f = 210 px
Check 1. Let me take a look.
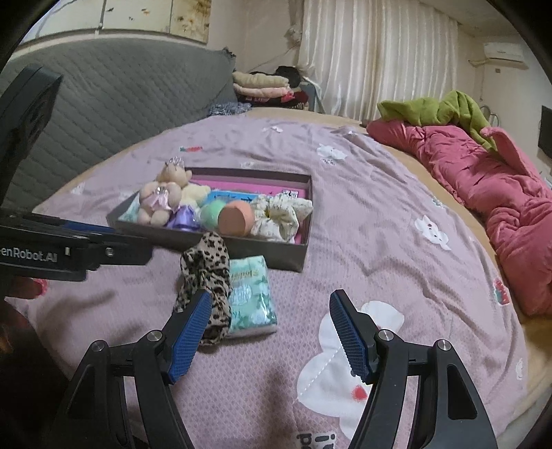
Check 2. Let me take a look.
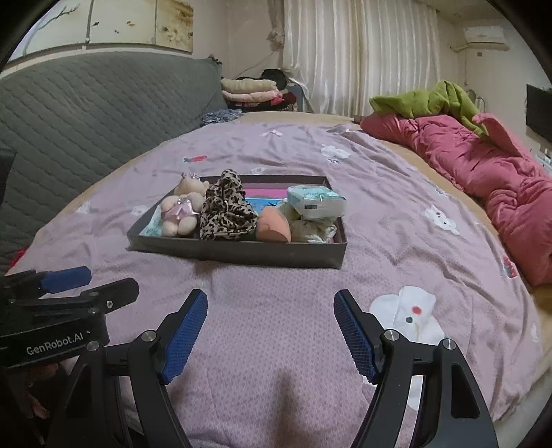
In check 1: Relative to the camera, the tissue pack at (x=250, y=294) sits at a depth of 18 cm.
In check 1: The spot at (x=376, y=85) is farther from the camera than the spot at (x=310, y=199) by 161 cm.
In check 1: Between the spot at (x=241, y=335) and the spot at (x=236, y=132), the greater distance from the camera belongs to the spot at (x=236, y=132).
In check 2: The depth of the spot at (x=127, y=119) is 66 cm.
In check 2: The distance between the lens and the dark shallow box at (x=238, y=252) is 25 cm.
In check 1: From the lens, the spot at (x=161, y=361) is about 6 cm away.
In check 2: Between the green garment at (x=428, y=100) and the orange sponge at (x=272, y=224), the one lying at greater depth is the green garment.
